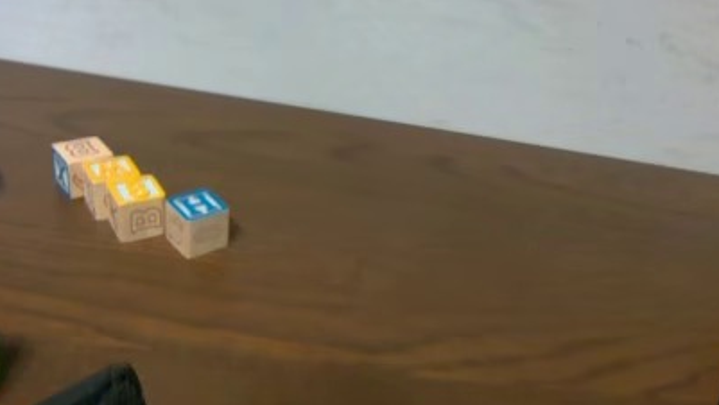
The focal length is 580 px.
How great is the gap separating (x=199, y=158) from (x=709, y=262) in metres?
0.441

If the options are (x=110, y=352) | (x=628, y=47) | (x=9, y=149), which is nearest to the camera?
(x=110, y=352)

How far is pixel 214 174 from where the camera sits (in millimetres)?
478

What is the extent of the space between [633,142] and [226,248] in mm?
466

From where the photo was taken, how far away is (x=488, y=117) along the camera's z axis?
61.6 centimetres

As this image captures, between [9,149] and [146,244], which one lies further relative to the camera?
[9,149]

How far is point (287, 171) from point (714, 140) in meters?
0.480

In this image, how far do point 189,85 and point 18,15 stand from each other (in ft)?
0.535

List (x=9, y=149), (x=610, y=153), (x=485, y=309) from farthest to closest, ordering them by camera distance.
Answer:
(x=610, y=153), (x=9, y=149), (x=485, y=309)

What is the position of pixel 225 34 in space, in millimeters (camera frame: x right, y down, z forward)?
(-130, -164, 583)

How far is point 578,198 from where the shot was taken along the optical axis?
538mm

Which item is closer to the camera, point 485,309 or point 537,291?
point 485,309

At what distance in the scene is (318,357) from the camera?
1.077 feet

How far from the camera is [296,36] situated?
58.1cm

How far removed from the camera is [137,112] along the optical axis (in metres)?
0.550

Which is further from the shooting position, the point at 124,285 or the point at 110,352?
the point at 124,285

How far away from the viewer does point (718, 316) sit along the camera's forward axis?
40.8 cm

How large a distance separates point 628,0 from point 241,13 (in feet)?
1.247

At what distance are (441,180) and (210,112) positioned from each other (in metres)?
0.231

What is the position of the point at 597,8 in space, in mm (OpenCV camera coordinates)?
(237, -194, 554)

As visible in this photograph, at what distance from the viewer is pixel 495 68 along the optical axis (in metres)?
0.588

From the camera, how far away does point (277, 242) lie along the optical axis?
41.2cm

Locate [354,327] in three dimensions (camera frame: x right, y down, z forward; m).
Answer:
(-0.002, 0.075, 0.352)
